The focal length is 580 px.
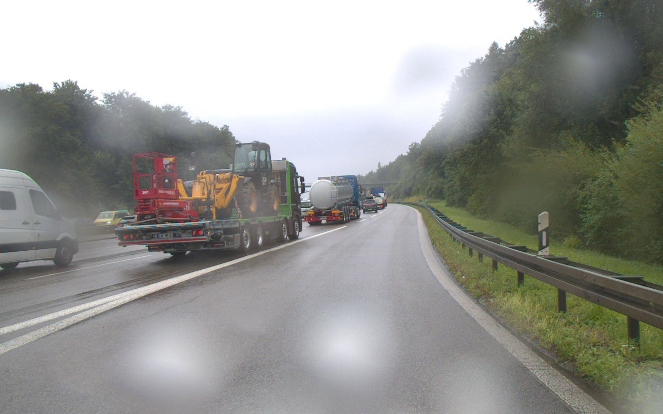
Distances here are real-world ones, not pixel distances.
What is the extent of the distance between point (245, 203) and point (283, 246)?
6.74ft

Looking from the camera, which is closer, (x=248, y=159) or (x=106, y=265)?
(x=106, y=265)

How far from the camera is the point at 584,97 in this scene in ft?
103

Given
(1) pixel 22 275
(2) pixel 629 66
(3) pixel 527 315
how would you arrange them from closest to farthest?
(3) pixel 527 315 → (1) pixel 22 275 → (2) pixel 629 66

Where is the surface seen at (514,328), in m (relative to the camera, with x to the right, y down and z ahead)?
(2.32, 1.47, 7.33)

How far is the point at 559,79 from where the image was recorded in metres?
29.9

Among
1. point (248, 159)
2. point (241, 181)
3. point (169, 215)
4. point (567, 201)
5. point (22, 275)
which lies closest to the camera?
point (22, 275)

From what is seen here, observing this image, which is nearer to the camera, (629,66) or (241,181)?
(241,181)

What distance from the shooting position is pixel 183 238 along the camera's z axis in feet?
48.9

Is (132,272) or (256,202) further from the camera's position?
(256,202)

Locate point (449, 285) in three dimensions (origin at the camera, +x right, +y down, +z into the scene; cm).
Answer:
(218, 139, 1064)

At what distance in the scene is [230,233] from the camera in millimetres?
17078

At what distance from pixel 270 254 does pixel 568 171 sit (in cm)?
1155

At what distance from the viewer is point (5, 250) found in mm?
14162

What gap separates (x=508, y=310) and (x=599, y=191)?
12.2 metres

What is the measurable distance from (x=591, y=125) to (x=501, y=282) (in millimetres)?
21173

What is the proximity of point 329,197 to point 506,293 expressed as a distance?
30781 millimetres

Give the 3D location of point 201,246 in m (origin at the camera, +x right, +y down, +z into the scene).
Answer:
(-3.68, 1.05, 16.43)

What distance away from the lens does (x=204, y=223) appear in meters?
14.8

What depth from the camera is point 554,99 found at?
29672 mm

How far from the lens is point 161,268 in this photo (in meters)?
17.5

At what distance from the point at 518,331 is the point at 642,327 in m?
1.59

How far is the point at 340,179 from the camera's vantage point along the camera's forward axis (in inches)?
1610
